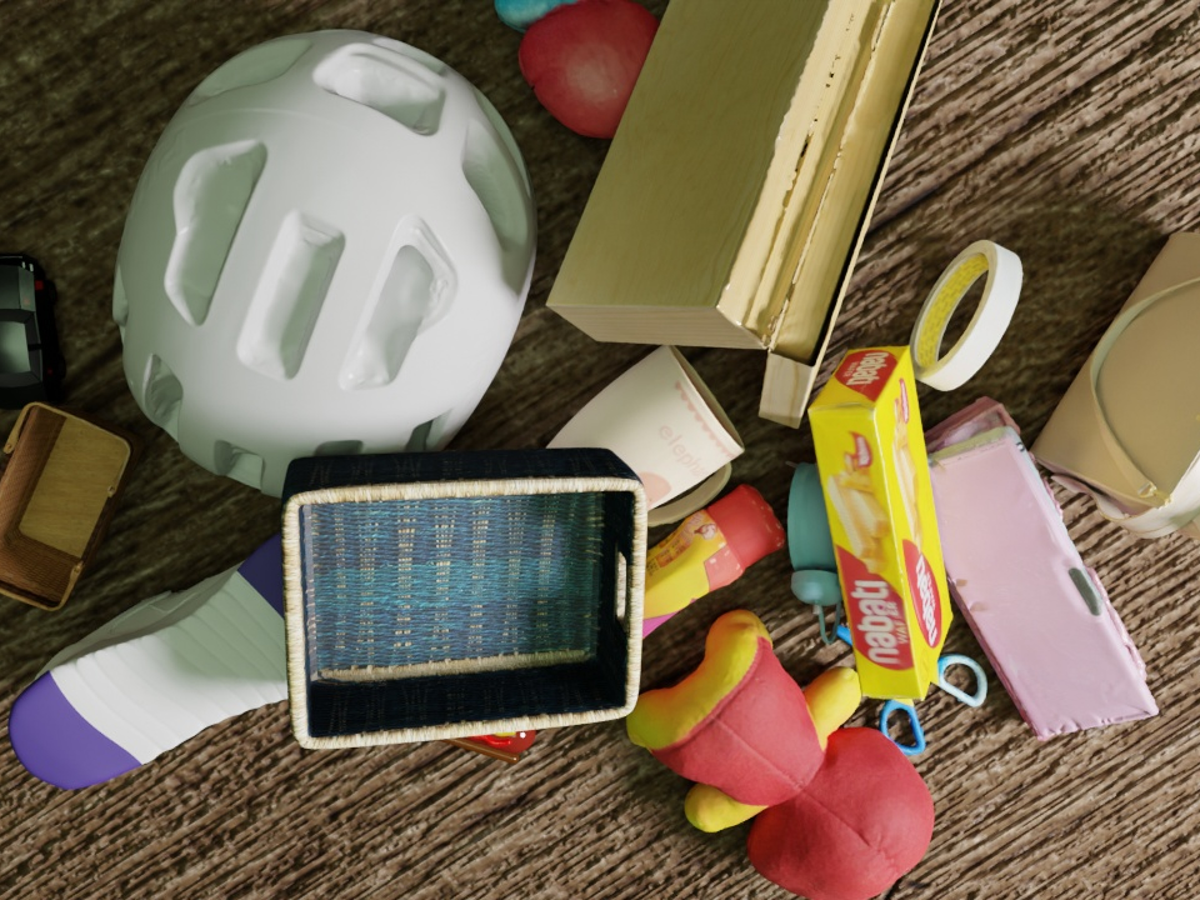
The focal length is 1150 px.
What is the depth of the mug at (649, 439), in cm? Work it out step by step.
Endpoints: (556, 447), (671, 346)
Real span: about 9.6 cm
Apparent span = sqrt((671 - 556)^2 + (447 - 346)^2) = 153 px
Depth = focal length * real span / apparent span = 1150 * 9.6 / 153 = 72.2 cm
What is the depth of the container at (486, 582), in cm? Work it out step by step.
Endpoints: (284, 598), (643, 598)
Real span: about 19.7 cm
Apparent span = 643 - 284 = 359 px
Depth = focal length * real span / apparent span = 1150 * 19.7 / 359 = 63.1 cm
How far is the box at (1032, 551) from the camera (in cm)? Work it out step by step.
Endpoints: (942, 421), (1104, 726)
Real span: about 22.7 cm
Apparent span = sqrt((1104 - 942)^2 + (726 - 421)^2) = 345 px
Depth = focal length * real span / apparent span = 1150 * 22.7 / 345 = 75.7 cm
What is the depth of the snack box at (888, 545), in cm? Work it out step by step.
Endpoints: (854, 351), (910, 701)
Real span: about 21.7 cm
Apparent span = sqrt((910 - 854)^2 + (701 - 351)^2) = 354 px
Depth = focal length * real span / apparent span = 1150 * 21.7 / 354 = 70.5 cm
